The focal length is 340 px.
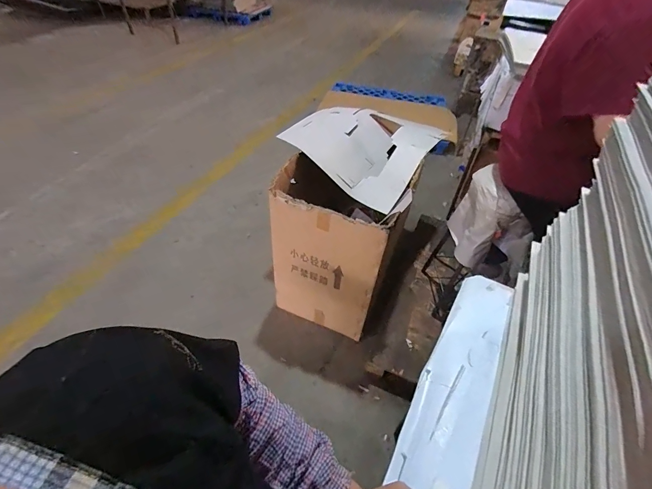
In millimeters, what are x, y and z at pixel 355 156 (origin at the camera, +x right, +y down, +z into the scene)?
(144, -429, 1635)

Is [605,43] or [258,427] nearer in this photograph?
[258,427]

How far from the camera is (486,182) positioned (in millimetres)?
1277

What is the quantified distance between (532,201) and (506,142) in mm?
226

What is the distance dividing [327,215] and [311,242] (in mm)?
181

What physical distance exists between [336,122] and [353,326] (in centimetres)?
99.6

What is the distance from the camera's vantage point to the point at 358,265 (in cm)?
132.7

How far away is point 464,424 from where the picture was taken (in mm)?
501

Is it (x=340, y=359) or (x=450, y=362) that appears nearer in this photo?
(x=450, y=362)

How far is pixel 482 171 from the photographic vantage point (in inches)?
52.82

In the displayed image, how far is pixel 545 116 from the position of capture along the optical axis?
1.02 m

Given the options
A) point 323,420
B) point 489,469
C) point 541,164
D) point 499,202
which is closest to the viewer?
point 489,469

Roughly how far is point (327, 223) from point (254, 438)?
0.91 meters

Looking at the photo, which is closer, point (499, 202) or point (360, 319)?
point (499, 202)

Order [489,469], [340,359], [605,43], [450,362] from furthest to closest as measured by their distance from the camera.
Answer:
[340,359], [605,43], [450,362], [489,469]

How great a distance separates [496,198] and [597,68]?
471mm

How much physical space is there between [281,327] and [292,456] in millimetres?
1335

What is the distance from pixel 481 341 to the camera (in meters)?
0.62

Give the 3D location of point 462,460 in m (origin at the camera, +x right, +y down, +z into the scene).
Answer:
(0.190, 0.302, 0.467)

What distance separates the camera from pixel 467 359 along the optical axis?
58.8 cm

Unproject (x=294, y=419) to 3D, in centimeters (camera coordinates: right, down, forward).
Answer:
(-4.3, 23.4, 44.9)

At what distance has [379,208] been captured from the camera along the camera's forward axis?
4.856ft

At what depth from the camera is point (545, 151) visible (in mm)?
1057
